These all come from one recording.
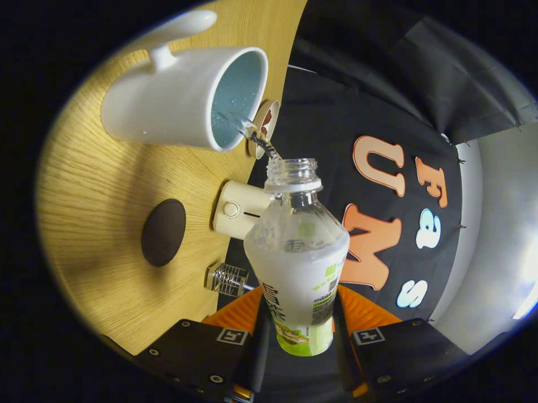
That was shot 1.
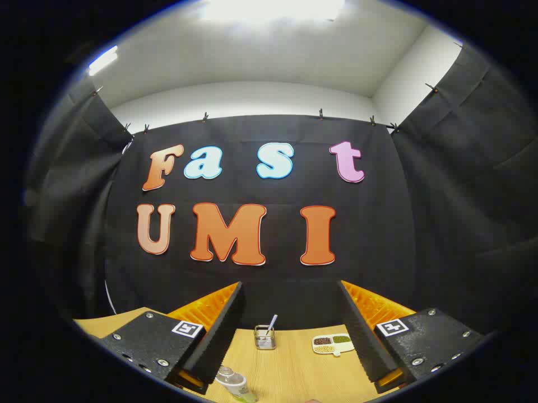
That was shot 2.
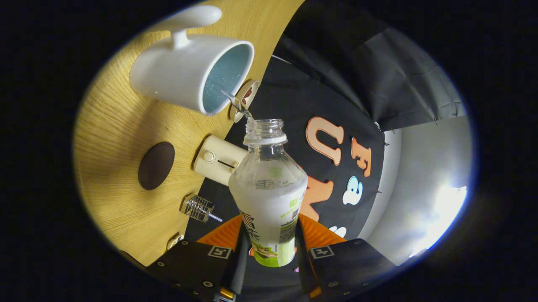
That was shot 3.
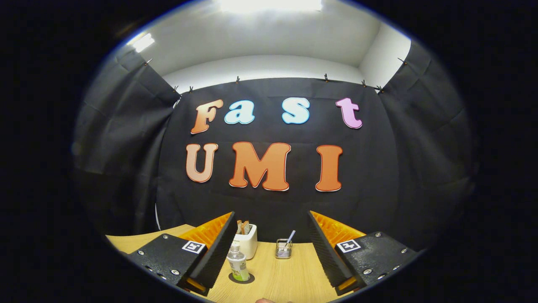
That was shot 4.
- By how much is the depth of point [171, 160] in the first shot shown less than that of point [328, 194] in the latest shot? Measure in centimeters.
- 47.9 centimeters
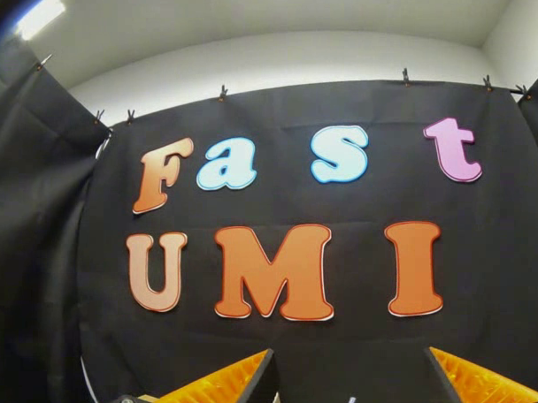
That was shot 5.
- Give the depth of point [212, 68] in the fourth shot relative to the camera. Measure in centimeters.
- 176.7 centimeters
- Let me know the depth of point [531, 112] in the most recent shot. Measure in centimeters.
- 77.6 centimeters
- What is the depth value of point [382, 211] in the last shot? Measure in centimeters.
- 75.8 centimeters
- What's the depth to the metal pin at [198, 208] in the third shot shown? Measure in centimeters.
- 36.4 centimeters
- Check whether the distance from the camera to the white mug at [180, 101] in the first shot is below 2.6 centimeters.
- No
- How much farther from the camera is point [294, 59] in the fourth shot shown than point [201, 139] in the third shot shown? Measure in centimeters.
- 134.7 centimeters
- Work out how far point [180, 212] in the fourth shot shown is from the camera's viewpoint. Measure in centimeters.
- 76.5 centimeters
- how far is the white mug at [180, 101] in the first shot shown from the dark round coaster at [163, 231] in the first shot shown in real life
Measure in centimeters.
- 18.5 centimeters
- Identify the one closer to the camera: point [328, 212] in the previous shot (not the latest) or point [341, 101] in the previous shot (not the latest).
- Point [328, 212] in the previous shot (not the latest)
